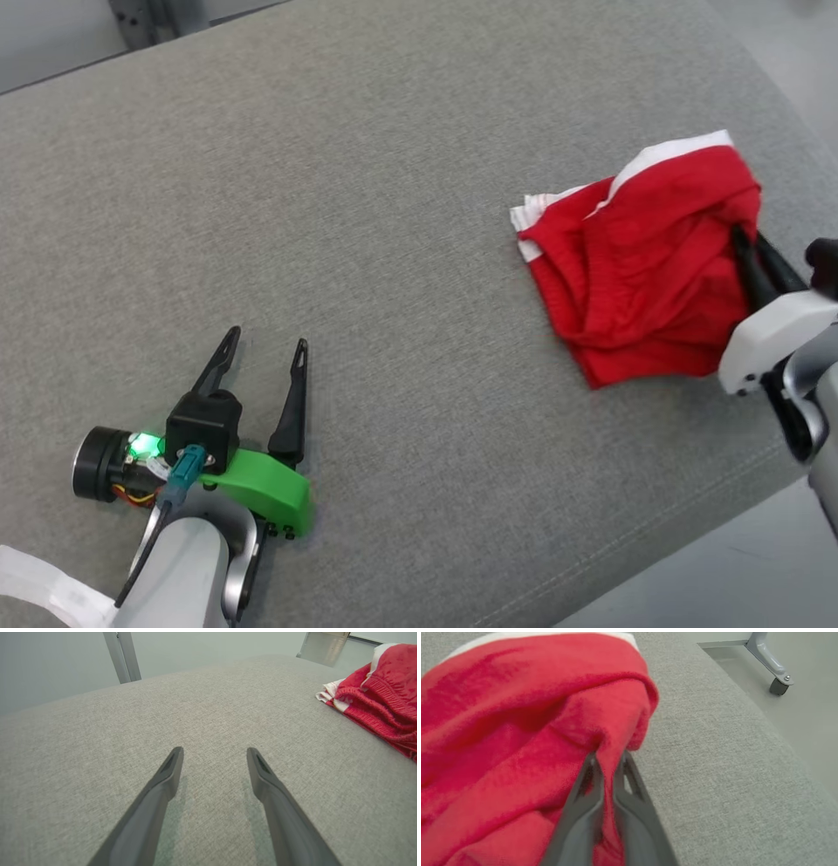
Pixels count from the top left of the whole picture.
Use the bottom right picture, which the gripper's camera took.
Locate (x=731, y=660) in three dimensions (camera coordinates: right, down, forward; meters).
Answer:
(0.381, -0.331, 1.108)

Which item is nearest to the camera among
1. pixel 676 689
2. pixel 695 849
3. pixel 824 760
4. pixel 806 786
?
pixel 695 849

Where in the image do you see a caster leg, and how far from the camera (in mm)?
[769,666], 1009 mm

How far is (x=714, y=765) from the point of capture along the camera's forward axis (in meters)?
0.206

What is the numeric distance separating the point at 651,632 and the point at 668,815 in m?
0.210

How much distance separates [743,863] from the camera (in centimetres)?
16.9

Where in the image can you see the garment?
(469, 771)

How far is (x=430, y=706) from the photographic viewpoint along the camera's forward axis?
0.125 meters

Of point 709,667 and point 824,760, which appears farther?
point 824,760

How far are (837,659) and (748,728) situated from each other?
1.180 metres

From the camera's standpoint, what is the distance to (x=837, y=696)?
1.015 metres

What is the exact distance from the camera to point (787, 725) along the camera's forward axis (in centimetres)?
95.2

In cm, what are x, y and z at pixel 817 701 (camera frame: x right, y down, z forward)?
(62.4, -15.9, 101.2)

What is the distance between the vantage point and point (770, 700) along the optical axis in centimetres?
103.3

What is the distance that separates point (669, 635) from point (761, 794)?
0.635ft

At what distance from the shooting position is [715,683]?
26.8 cm

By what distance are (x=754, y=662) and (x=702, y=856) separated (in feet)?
3.745

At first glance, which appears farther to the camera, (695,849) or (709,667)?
(709,667)

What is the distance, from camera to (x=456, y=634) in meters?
0.235
